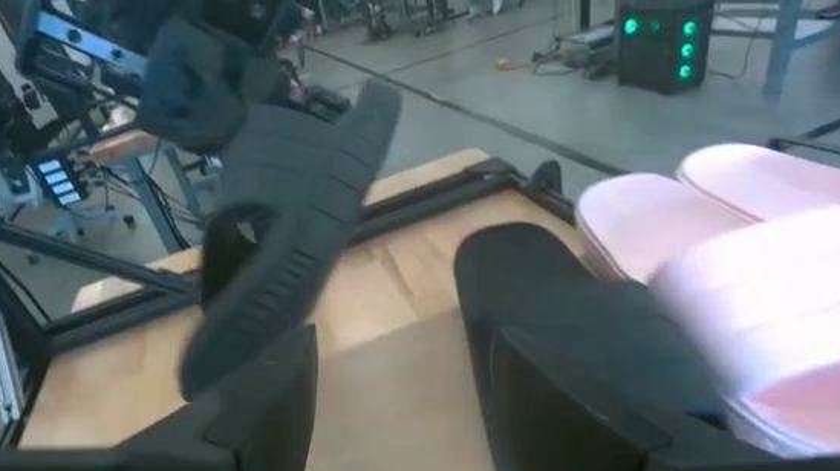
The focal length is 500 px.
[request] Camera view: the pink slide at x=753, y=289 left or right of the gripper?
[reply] Right
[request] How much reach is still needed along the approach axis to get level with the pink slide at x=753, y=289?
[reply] Approximately 10.5 cm
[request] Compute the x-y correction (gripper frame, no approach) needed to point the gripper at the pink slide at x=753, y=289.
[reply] Right: 16.4 cm, down: 2.9 cm
